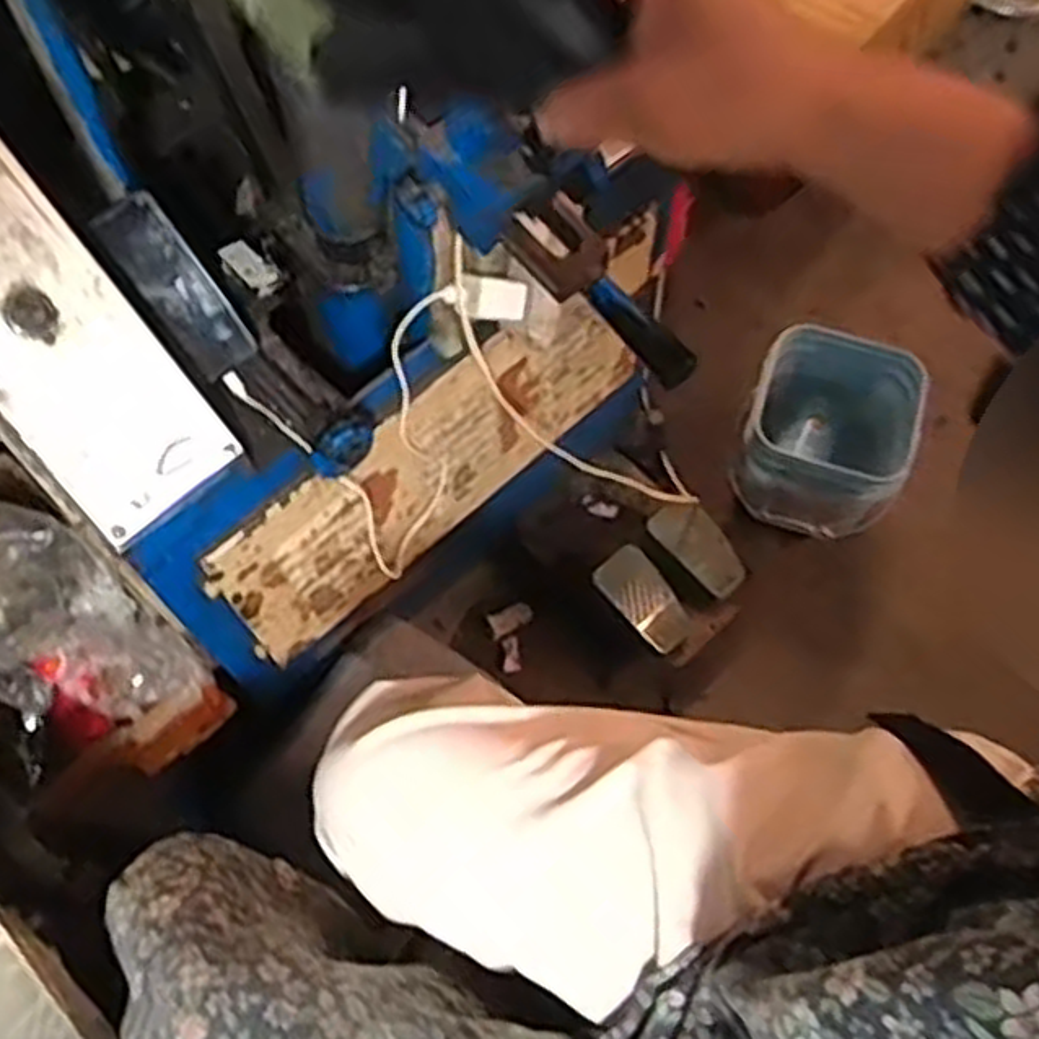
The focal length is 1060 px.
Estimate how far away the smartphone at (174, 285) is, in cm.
88.4
